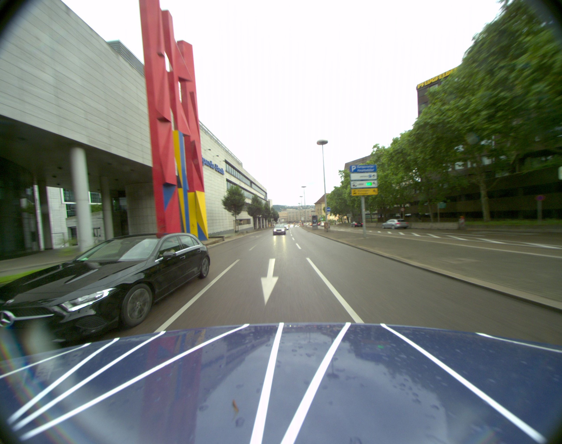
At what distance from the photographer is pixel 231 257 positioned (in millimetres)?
10193

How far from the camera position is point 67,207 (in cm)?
6472

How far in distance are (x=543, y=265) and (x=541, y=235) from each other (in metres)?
12.8

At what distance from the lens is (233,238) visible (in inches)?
872

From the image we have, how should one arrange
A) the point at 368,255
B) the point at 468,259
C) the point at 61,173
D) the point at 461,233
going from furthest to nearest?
the point at 61,173, the point at 461,233, the point at 368,255, the point at 468,259

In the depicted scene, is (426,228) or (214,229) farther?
(214,229)

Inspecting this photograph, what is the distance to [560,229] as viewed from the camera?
1398cm

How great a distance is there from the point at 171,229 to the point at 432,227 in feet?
93.9

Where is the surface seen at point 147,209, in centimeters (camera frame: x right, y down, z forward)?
(-1695, -187, 2477)

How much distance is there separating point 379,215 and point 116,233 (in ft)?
247

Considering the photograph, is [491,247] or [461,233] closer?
[491,247]

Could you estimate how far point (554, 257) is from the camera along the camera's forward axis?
6.48 metres

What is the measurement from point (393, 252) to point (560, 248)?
6.61 meters

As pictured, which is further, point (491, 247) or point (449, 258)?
point (491, 247)

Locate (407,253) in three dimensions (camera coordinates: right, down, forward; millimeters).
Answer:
(5155, 1221, 8146)

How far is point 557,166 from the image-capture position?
1917 cm

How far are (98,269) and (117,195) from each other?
33.1 metres

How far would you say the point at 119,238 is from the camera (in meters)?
28.7

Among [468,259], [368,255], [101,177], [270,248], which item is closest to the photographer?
[468,259]

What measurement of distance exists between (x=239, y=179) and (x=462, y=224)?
3984 centimetres

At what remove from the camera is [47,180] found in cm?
2013

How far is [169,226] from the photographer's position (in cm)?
1182

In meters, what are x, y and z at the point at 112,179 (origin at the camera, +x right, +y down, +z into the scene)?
(-18.73, -4.91, 21.81)
